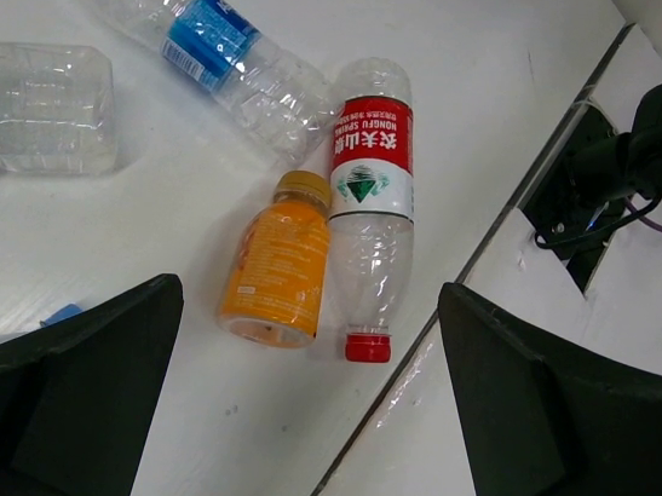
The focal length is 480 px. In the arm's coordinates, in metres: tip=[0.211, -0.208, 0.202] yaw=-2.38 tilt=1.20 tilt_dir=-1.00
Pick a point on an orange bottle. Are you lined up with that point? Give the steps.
Orange bottle: at (271, 304)
Spot straight below the gripper: (192, 328)
Gap right in the picture ≈ 0.033 m
Gap up in the picture ≈ 0.011 m
Picture right, in the arm's axes = (cos(yaw), sin(yaw)) = (cos(-2.38), sin(-2.38)) = (-0.724, -0.690)
Picture up, in the arm's axes = (-sin(yaw), cos(yaw)) = (0.690, -0.724)
Move = gap right * picture right + gap up * picture up = 0.033 * (-0.724, -0.690) + 0.011 * (0.690, -0.724) = (-0.016, -0.031) m
New position = tip + move = (0.211, -0.208) + (-0.016, -0.031) = (0.195, -0.239) m
Length of the move = sqrt((-0.016)^2 + (-0.031)^2) = 0.035 m
Lined up (within 0.02 m)? 0.035 >= 0.02, so no
